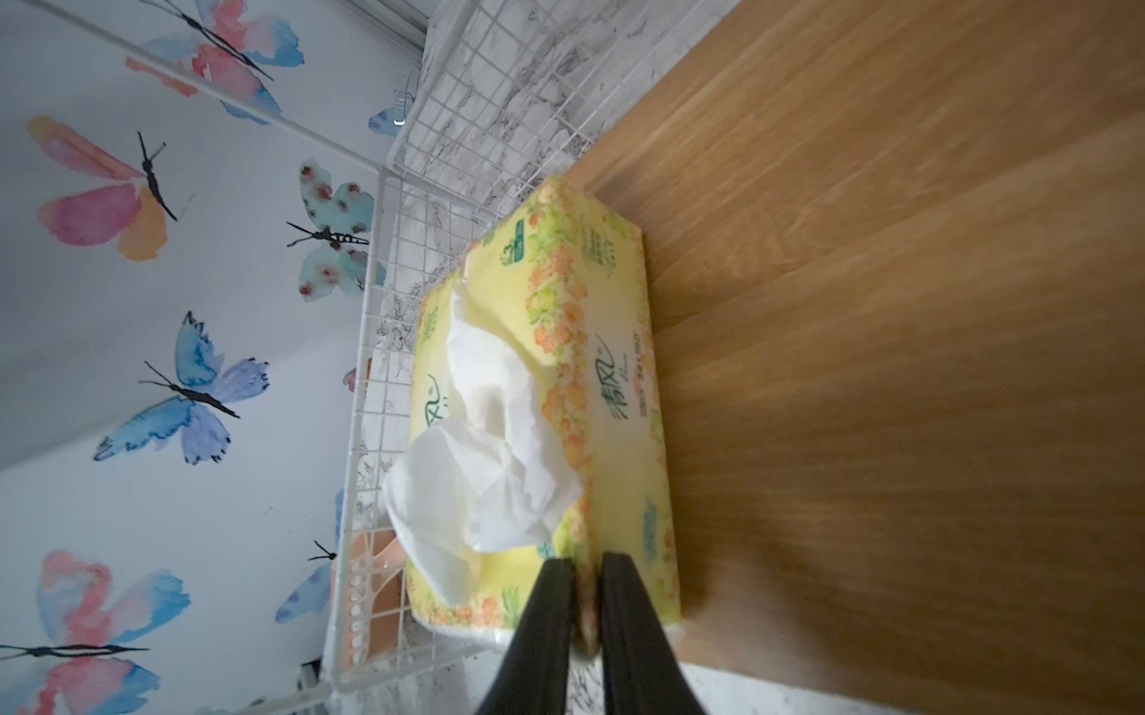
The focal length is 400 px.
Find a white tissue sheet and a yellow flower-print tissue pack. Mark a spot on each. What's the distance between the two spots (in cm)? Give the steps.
White tissue sheet: pixel (483, 485), depth ≈ 10.9 cm
Yellow flower-print tissue pack: pixel (554, 271), depth ≈ 11.6 cm
Gap across the image ≈ 5.9 cm
Depth gap = 11.6 − 10.9 = 0.7 cm
Distance = √(gap across the image² + depth gap²) = √(5.9² + 0.7²) = 5.9 cm
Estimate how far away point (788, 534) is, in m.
0.103
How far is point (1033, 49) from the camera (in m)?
0.083
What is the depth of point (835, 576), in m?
0.094
